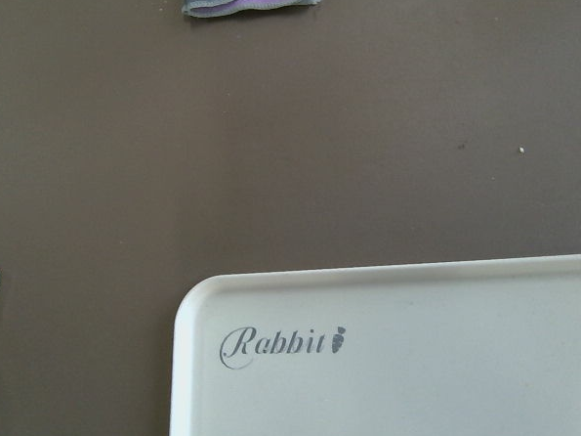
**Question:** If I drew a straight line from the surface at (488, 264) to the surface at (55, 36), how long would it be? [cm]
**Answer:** 42.4 centimetres

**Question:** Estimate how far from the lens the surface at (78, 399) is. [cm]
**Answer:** 33.3 centimetres

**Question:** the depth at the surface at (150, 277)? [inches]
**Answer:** 13.5 inches

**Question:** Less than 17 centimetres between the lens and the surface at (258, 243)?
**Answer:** No

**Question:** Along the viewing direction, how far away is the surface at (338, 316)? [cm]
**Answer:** 30.2 centimetres

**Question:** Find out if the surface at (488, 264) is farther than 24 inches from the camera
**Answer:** No

